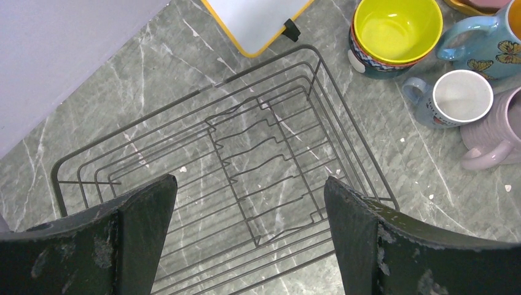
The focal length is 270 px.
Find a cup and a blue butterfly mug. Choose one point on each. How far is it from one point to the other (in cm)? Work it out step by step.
Cup: at (453, 102), depth ~ 38.6 cm
Blue butterfly mug: at (487, 55), depth ~ 34.7 cm
Offset across the image ~ 5.8 cm
Depth offset = 38.6 - 34.7 = 3.9 cm
Distance = sqrt(offset across the image**2 + depth offset**2) = sqrt(5.8**2 + 3.9**2) = 7.0 cm
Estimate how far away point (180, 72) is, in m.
0.487
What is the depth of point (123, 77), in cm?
50.2
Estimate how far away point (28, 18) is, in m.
0.383
